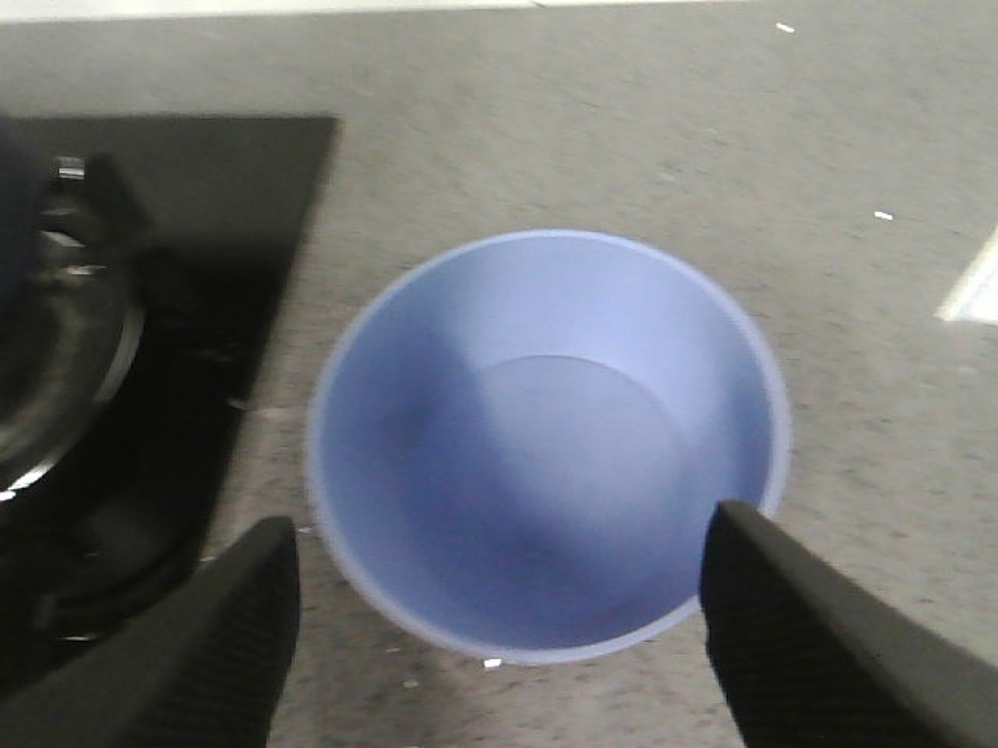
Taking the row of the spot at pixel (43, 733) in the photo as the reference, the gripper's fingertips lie above it.
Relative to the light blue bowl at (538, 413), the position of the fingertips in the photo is lower.
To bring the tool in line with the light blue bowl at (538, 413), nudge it right.
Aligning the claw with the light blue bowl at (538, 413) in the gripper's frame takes 0.016 meters to the right and 0.058 meters down.
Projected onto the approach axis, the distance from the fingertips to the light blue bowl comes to 0.181 meters.
